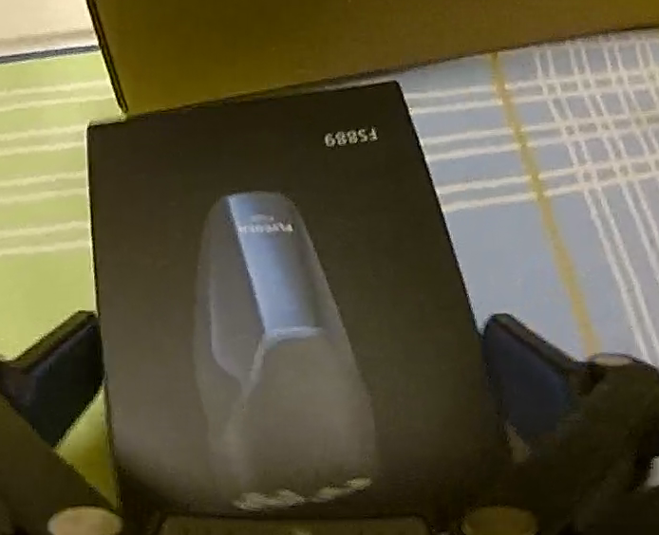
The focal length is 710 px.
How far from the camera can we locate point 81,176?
7.97 inches

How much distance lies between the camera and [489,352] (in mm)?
142

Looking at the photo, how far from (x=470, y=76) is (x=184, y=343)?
14.1cm

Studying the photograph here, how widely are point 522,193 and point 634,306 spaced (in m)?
0.050

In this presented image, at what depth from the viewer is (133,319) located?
0.459 ft

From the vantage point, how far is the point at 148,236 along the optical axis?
0.482 ft

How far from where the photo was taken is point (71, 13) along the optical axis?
225 millimetres

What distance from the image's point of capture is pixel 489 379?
0.461 feet

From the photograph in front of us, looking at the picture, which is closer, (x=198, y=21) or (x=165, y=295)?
(x=165, y=295)

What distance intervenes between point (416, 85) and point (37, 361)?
154 mm

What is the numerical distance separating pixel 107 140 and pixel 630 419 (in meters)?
0.125

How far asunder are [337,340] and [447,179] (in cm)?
8.9

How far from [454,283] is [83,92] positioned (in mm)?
137

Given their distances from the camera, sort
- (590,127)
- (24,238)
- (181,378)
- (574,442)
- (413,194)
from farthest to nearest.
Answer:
(590,127) → (24,238) → (413,194) → (181,378) → (574,442)

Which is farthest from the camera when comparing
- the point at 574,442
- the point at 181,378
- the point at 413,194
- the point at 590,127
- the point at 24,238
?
the point at 590,127

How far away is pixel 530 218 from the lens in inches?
8.24

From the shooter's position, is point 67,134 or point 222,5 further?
point 67,134

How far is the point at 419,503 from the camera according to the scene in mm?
130

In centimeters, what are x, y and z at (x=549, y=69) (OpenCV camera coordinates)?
(7.7, -6.7, 23.1)

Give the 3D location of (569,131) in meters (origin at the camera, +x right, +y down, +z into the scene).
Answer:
(0.080, -0.043, 0.222)

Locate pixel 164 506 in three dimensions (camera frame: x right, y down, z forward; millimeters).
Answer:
(-30, 46, 127)

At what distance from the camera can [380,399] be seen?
0.137 m

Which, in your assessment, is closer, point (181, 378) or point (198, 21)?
point (181, 378)
